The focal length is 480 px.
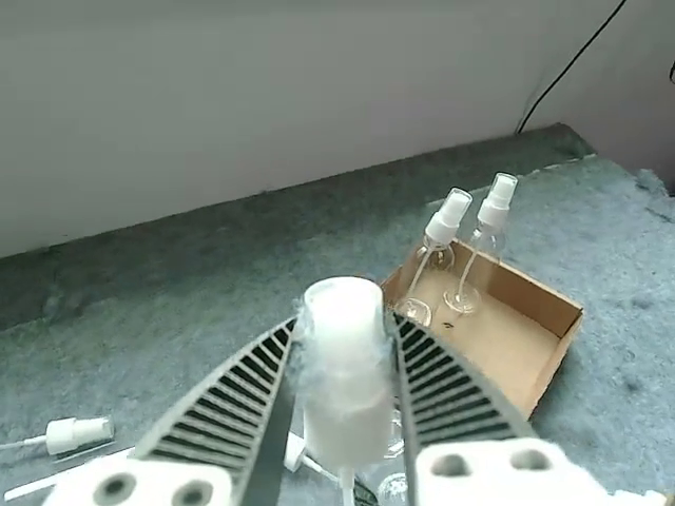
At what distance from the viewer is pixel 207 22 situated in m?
0.416

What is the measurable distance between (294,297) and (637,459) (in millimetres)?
316

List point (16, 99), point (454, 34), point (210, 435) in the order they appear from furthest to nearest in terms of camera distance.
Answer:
point (454, 34)
point (16, 99)
point (210, 435)

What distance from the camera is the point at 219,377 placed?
0.105 meters

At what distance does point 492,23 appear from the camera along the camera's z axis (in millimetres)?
561

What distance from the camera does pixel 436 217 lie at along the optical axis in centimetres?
37.3

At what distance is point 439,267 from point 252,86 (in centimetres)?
26.5

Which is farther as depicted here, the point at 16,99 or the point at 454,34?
the point at 454,34

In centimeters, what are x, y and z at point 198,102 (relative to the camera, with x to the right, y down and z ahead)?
(-13.4, -14.4, 46.1)

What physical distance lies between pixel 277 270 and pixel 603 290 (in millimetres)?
341

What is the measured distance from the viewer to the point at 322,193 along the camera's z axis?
0.585 metres

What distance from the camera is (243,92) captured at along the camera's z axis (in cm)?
47.5

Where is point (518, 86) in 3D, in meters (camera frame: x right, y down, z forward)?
(0.249, -0.227, 0.658)

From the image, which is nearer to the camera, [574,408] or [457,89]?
[574,408]

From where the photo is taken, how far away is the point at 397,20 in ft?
1.641

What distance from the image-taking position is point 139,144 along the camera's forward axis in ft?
1.518

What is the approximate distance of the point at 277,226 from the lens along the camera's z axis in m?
0.539

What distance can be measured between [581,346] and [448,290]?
0.130m

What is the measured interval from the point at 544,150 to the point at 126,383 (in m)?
0.615

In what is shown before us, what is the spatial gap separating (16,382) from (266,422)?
392mm

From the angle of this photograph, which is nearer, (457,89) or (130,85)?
(130,85)

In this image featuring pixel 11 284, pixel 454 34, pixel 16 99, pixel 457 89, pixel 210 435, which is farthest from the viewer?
pixel 457 89

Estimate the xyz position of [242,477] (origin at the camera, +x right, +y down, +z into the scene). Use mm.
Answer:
(-16, 37, 79)
